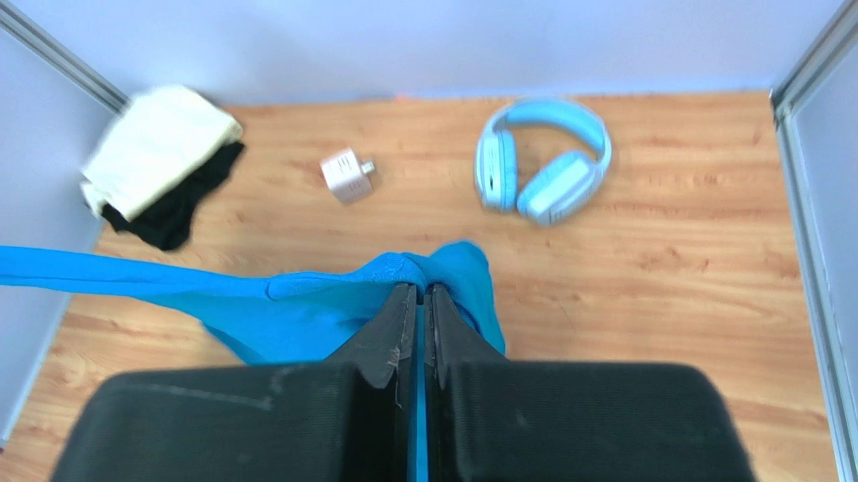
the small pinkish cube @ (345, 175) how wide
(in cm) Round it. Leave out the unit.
8
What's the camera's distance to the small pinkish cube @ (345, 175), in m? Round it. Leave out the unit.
0.66
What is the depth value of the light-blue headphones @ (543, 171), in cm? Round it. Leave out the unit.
56
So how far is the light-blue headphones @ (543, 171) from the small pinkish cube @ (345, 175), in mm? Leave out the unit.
292
